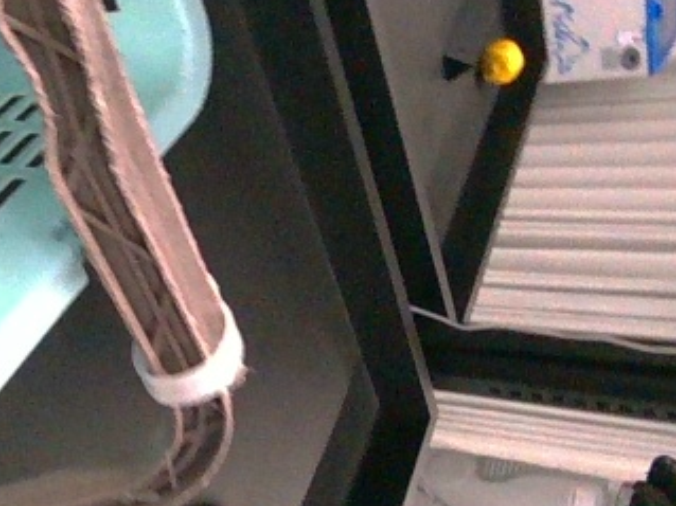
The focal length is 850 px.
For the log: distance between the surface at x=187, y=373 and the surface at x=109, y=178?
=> around 1.8 inches
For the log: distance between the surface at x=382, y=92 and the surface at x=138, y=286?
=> around 30.8 inches
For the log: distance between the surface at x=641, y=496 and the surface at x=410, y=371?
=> around 35.9 inches
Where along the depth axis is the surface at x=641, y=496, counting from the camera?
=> around 4.1 inches
